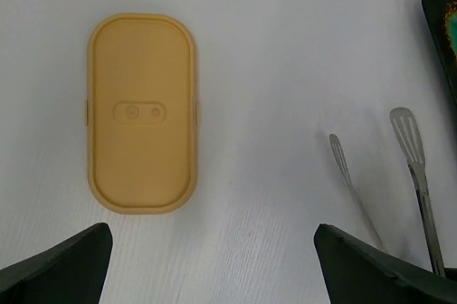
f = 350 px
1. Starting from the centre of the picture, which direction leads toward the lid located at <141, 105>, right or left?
Left.
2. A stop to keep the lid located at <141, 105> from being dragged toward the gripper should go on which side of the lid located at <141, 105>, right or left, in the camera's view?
Right.
